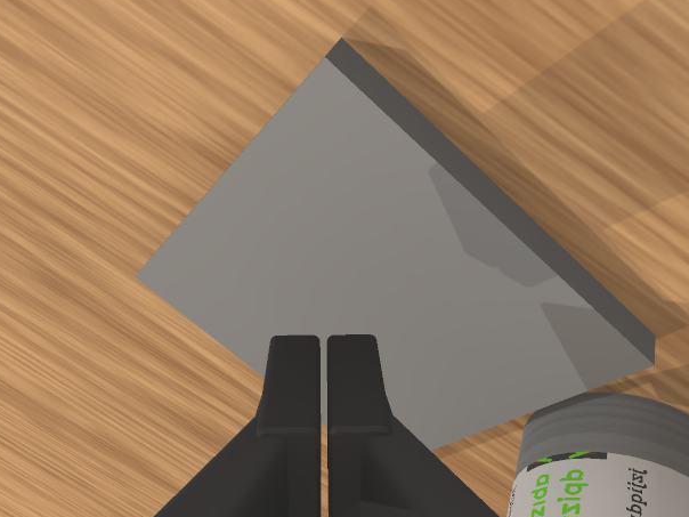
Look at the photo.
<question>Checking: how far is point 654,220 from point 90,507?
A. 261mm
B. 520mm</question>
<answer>A. 261mm</answer>
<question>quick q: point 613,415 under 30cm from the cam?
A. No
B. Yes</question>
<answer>B. Yes</answer>
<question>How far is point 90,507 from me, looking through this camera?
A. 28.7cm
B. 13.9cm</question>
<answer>A. 28.7cm</answer>
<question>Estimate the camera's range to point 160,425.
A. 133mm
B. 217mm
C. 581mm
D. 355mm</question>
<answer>B. 217mm</answer>
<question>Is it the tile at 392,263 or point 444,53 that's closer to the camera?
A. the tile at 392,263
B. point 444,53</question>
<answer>B. point 444,53</answer>
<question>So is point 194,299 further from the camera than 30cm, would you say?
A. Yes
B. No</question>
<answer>B. No</answer>
